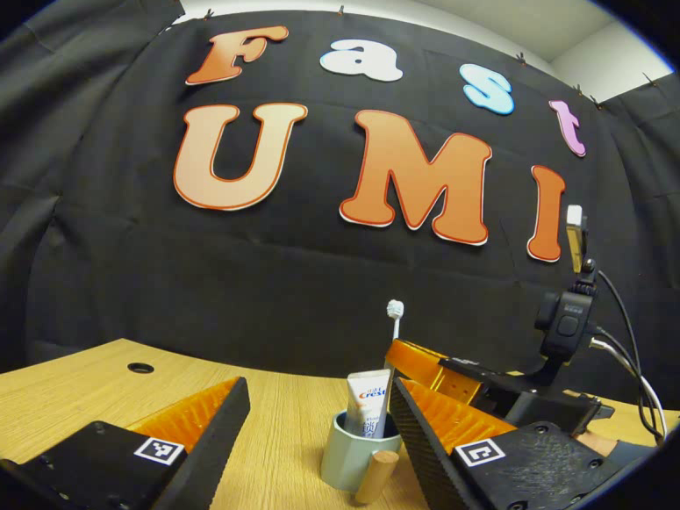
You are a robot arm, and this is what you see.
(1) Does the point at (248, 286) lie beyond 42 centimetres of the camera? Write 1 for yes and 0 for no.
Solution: 1
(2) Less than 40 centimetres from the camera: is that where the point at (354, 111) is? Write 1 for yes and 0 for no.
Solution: 0
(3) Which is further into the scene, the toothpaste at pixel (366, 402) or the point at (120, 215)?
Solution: The point at (120, 215) lies farther out.
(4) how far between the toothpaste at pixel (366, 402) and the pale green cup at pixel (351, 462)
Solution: It comes to 8.9 centimetres.
